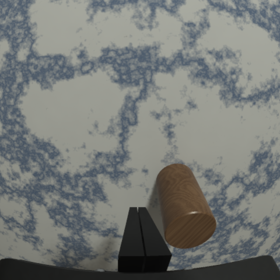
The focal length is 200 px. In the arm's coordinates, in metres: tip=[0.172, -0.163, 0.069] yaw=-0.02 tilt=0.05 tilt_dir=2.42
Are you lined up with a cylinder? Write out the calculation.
Cylinder: at (184, 207)
Spot straight below the gripper: (135, 153)
Gap right in the picture ≈ 0.035 m
Gap up in the picture ≈ -0.011 m
Picture right, in the arm's axes = (cos(yaw), sin(yaw)) = (cos(-0.02), sin(-0.02)) = (1.000, -0.020)
Picture up, in the arm's axes = (-sin(yaw), cos(yaw)) = (0.020, 1.000)
Move = gap right × picture right + gap up × picture up = 0.035 × (1.000, -0.020) + (-0.011) × (0.020, 1.000) = (0.035, -0.012) m
Goal = tip + move = (0.172, -0.163) + (0.035, -0.012) = (0.207, -0.175) m
Length of the move = √(0.035² + (-0.012)²) = 0.037 m
Lined up (within 0.02 m)? 0.037 ≥ 0.02, so no
